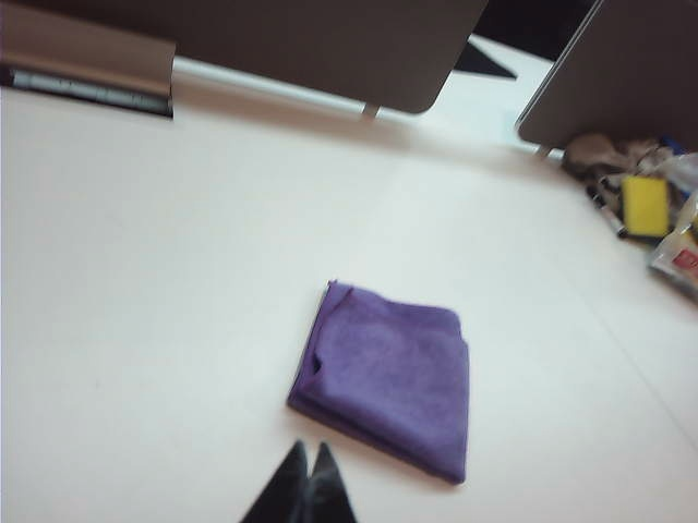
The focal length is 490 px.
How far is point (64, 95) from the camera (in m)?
0.560
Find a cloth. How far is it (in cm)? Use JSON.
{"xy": [387, 376], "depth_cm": 42.6}
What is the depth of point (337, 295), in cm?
46.3
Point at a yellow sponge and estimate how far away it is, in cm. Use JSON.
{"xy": [646, 206], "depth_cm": 86.5}
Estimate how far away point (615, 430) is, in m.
0.504
